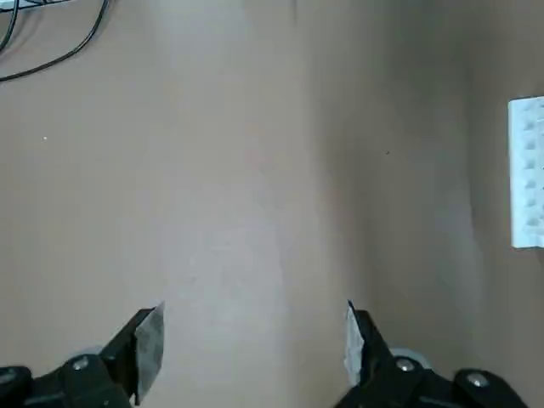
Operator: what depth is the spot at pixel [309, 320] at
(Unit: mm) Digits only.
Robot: 530
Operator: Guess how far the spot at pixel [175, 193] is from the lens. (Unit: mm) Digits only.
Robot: 523
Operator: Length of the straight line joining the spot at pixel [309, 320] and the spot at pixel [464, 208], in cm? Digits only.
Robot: 29.6
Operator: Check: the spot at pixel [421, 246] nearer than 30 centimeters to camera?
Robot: No.
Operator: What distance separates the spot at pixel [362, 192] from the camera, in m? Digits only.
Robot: 0.505
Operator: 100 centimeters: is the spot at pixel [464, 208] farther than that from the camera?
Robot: No.
